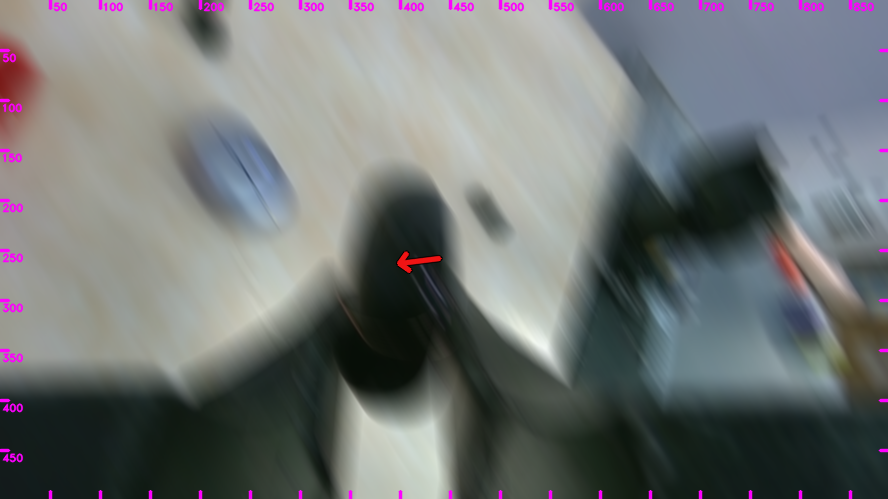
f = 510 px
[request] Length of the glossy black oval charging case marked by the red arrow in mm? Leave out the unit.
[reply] 56
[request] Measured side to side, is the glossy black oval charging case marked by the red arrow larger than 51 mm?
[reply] no
